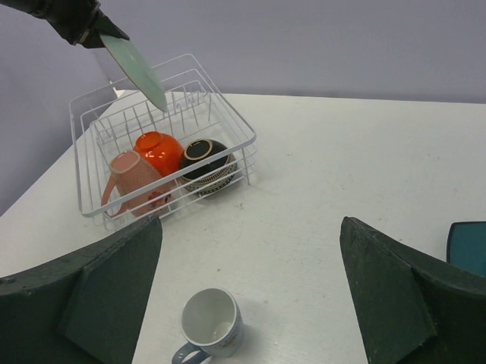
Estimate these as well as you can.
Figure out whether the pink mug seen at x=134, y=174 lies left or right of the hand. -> left
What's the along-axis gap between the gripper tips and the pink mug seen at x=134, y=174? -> approx. 26.7 centimetres
